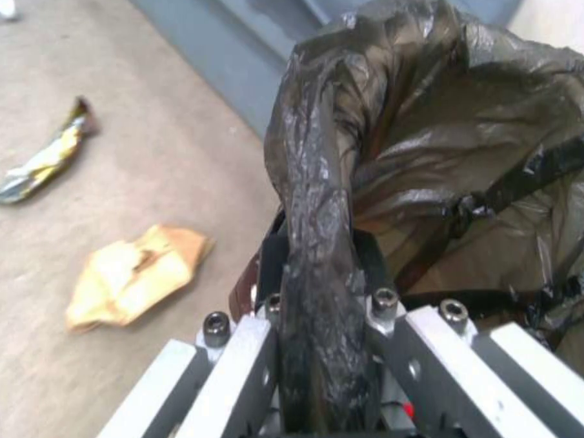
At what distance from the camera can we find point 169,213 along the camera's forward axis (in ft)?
1.706

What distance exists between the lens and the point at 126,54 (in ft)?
2.203

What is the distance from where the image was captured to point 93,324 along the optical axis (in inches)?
16.00

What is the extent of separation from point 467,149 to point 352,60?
9.5cm

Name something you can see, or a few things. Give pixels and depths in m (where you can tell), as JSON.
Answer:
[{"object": "crumpled brown paper bag", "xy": [135, 272], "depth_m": 0.419}, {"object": "dark liner", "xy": [319, 241]}]

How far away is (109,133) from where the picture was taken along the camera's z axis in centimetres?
56.2

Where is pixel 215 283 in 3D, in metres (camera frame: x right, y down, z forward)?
(-0.120, 0.076, 0.493)

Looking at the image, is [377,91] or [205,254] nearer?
[377,91]

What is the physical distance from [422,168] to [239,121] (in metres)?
0.535

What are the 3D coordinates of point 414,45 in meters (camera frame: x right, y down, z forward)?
(0.056, -0.060, 0.144)

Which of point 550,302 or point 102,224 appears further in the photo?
point 102,224

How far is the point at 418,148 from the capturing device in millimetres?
182

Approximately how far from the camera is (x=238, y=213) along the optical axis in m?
0.563

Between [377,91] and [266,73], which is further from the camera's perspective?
[266,73]

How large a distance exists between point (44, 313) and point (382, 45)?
1.559ft

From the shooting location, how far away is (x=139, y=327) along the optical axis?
0.433 metres

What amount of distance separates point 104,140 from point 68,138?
6.9 cm

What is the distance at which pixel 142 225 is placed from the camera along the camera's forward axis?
0.496 m
